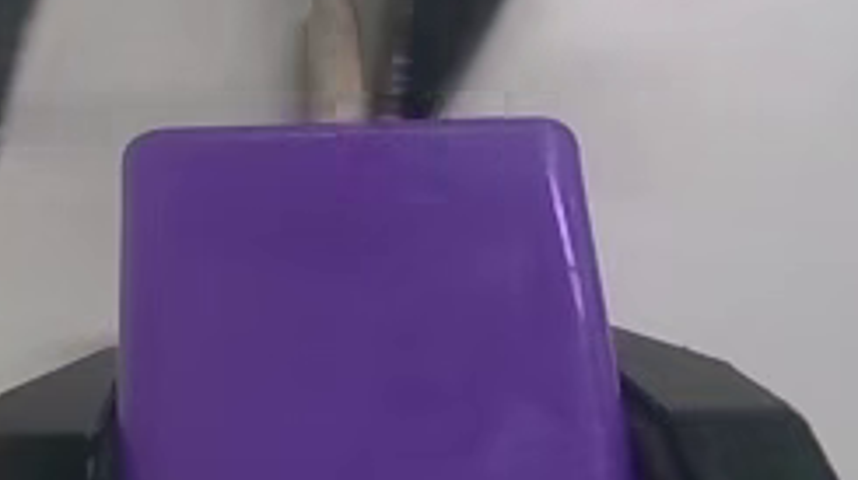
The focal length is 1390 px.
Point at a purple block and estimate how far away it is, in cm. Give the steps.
Location: (369, 401)
Edges: (119, 428), (616, 411)
Apparent size = sqrt((616 - 119)**2 + (428 - 411)**2) = 497 px
True size ~ 2.8 cm
Distance = focal length * true size / apparent size = 1390 * 2.8 / 497 = 7.8 cm
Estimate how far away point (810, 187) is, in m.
0.114
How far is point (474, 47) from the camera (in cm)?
10.8
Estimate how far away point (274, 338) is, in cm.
8.0
